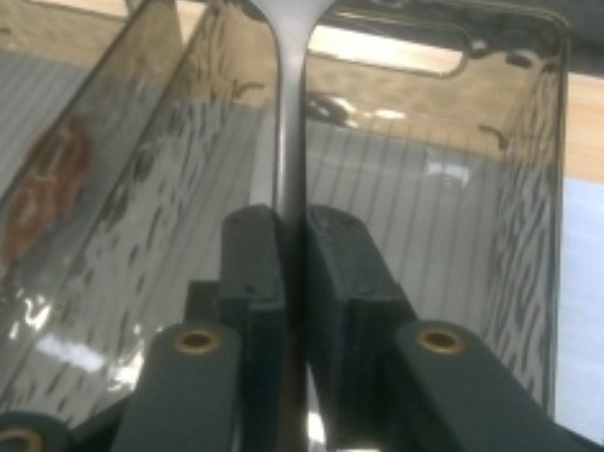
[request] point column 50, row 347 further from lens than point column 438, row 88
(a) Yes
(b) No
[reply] b
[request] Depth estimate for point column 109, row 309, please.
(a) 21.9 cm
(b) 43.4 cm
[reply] a
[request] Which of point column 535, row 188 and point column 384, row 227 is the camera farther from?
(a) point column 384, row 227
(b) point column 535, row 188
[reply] a
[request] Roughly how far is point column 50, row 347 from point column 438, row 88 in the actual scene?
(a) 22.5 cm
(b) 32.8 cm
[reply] a
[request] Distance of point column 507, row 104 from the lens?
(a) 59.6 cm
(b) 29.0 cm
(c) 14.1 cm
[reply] b
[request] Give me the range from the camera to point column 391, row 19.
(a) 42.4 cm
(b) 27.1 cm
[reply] b
